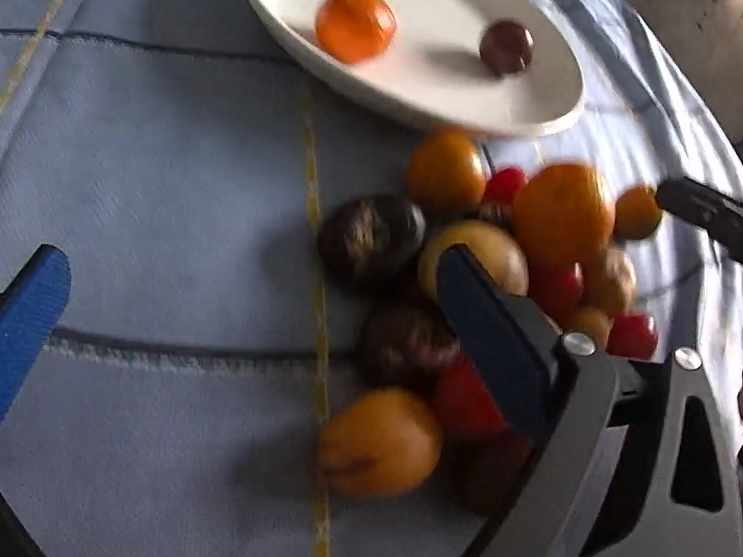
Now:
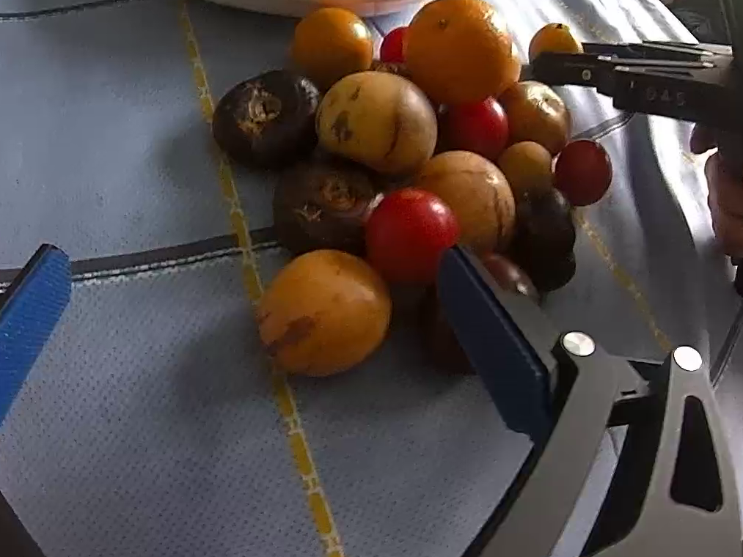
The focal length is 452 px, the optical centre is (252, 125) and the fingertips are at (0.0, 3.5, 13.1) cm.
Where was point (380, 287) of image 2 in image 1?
[437, 437]
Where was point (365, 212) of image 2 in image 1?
[443, 365]
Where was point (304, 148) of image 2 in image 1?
[401, 282]
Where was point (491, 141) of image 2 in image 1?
[564, 302]
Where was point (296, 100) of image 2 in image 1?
[405, 233]
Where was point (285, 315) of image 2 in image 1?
[351, 450]
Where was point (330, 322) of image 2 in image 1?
[389, 463]
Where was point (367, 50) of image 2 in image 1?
[479, 187]
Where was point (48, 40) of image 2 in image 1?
[159, 83]
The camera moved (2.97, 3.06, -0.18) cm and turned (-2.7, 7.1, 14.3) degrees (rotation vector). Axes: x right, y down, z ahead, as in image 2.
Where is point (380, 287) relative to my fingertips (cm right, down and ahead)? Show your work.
Same point in image 1: (437, 437)
Lens distortion: too large to triangulate
Depth ≈ 12.4 cm
Right of the camera ≈ 3.8 cm
Down from the camera ≈ 4.8 cm
Offset = (right, down, depth) − fingertips = (3.8, 4.8, 12.4) − (0.0, 3.5, 13.1) = (3.8, 1.3, -0.7) cm
Between the fingers? maybe
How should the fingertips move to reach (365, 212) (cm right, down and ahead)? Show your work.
Same point in image 1: (443, 365)
Lens distortion: too large to triangulate
Depth ≈ 14.8 cm
Right of the camera ≈ 3.8 cm
Down from the camera ≈ 3.0 cm
Offset = (right, down, depth) − fingertips = (3.8, 3.0, 14.8) − (0.0, 3.5, 13.1) = (3.8, -0.5, 1.7) cm
Between the fingers? no
